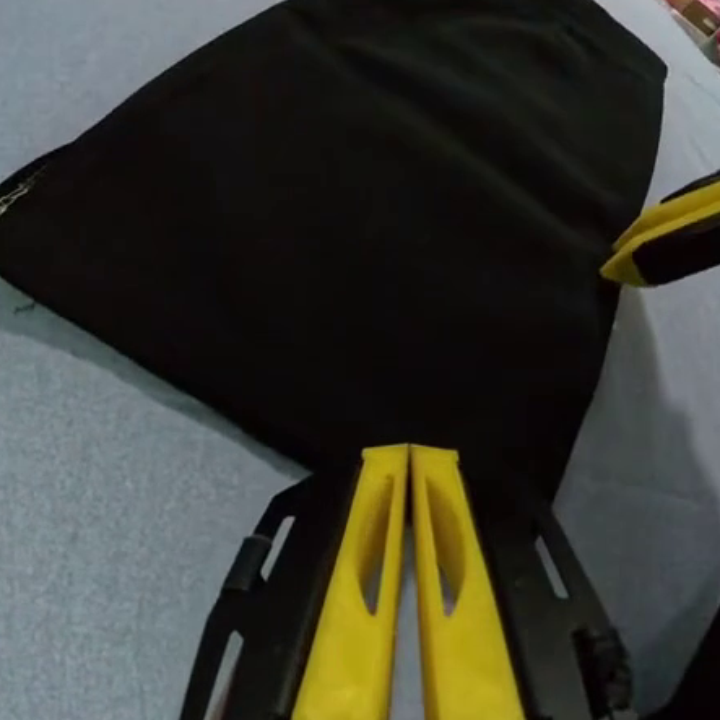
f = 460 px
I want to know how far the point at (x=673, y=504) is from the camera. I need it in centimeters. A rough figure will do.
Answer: 22 cm.
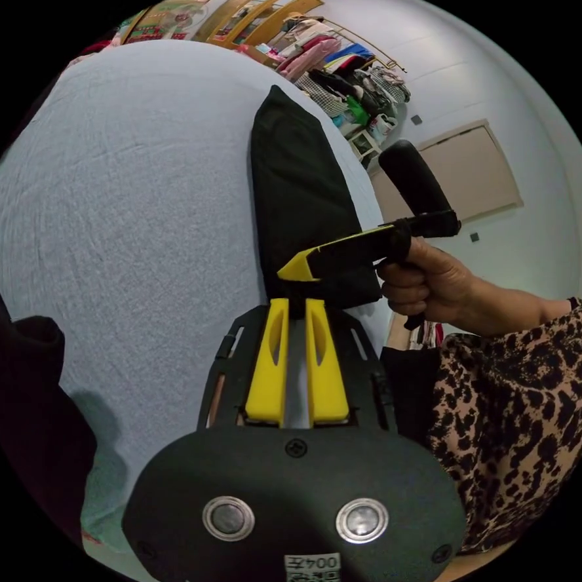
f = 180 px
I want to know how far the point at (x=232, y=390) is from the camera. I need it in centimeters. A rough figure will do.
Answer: 7 cm.
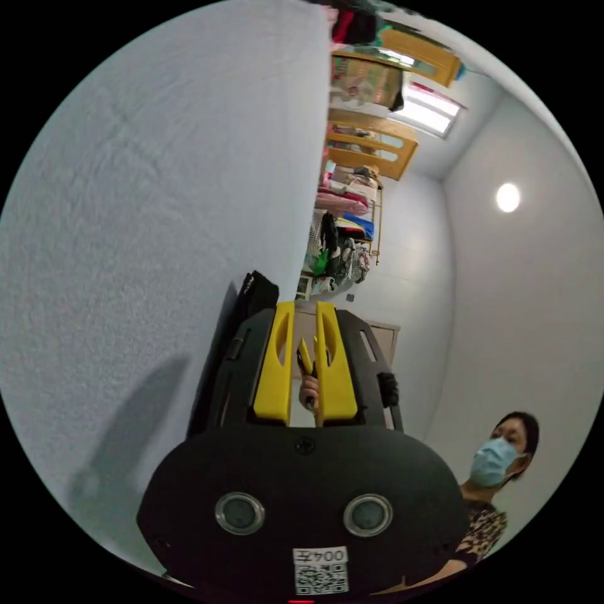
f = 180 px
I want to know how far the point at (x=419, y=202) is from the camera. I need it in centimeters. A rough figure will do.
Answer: 261 cm.
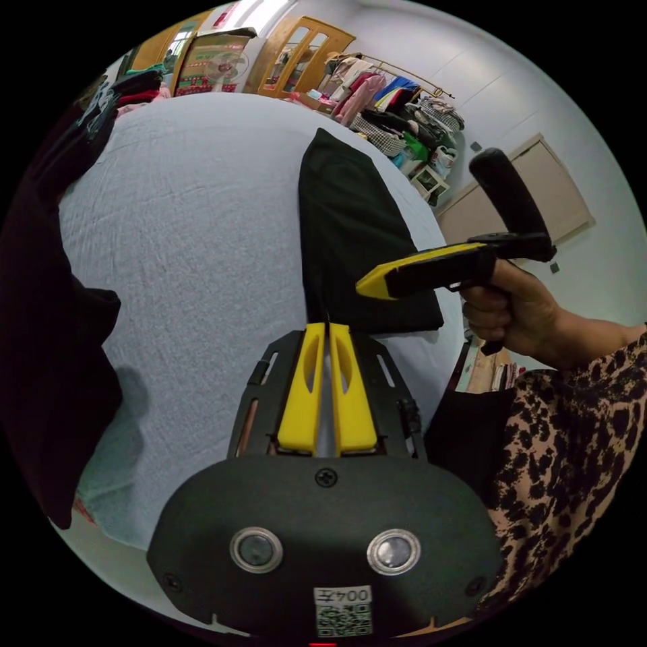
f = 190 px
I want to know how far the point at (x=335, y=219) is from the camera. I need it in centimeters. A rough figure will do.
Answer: 28 cm.
